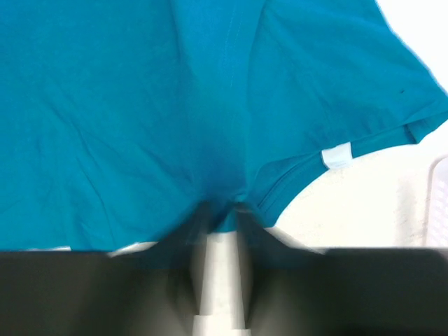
Would lifting the white perforated plastic basket at <437, 220> straight up in the picture leave it on the left side of the image?
A: no
B: yes
A
Which border of the frame, right or left, lies furthest from the white perforated plastic basket at <437, 220>?
A: left
B: right
A
In a selfie-style mirrored version of this photo, is the soft teal-blue cotton t-shirt at <147, 108> on the right side?
A: yes
B: no
A
